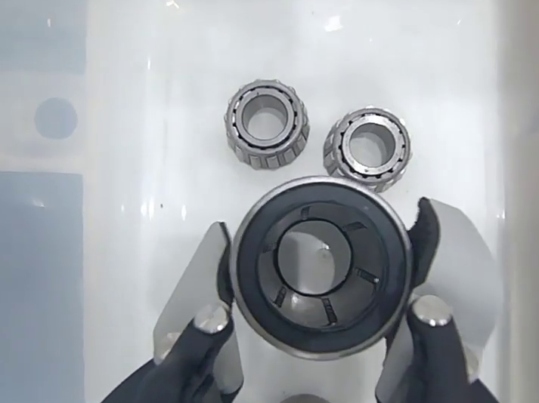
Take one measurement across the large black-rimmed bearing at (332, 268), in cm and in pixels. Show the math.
Actual size ≈ 5.2 cm
Edge pixels: (231, 268), (410, 268)
Size in the image = 410 − 231 = 179 px
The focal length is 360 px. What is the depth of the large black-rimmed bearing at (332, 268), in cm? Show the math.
Depth = focal length × actual size / size in the image = 360 × 5.2 / 179 = 10.5 cm
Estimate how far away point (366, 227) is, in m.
0.111
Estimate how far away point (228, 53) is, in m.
0.171
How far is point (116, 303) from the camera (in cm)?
16.9
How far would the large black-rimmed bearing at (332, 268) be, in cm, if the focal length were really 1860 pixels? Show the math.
Depth = focal length × actual size / size in the image = 1860 × 5.2 / 179 = 54.0 cm
